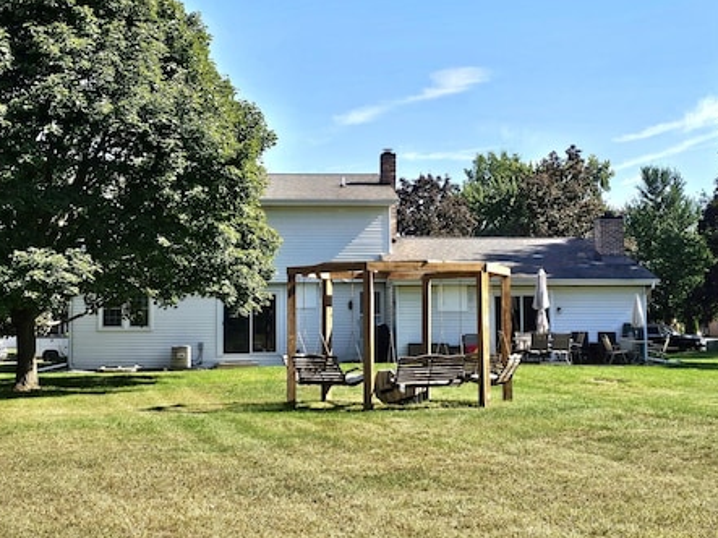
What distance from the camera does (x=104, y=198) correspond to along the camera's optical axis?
19724 millimetres

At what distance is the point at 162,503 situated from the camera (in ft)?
27.0

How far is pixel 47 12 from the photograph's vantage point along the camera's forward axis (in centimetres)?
1963

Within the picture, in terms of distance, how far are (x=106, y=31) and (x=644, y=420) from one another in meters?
13.1

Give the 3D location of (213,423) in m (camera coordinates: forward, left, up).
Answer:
(13.93, 2.06, -2.19)

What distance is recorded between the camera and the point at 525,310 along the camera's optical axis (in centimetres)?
3158

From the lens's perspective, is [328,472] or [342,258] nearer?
[328,472]

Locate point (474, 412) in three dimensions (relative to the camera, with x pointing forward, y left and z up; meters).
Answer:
(14.52, -1.70, -2.12)

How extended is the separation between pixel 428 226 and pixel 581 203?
9.95 m

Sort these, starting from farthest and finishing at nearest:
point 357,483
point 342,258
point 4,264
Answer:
1. point 342,258
2. point 4,264
3. point 357,483

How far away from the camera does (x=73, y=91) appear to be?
60.2 ft

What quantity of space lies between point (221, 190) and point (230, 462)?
1016 cm

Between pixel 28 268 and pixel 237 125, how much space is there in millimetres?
5415

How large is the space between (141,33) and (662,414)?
1288cm

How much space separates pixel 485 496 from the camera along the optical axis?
26.9 feet

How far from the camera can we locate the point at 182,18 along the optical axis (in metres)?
22.3

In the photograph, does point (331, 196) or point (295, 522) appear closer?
point (295, 522)

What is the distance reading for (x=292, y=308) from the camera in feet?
53.5

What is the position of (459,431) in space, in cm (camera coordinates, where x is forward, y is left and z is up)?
(1235, -126, -204)

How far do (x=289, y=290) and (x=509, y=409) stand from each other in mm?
4104

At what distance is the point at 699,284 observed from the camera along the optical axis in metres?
58.8

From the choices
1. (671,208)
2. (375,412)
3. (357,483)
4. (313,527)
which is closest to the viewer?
(313,527)
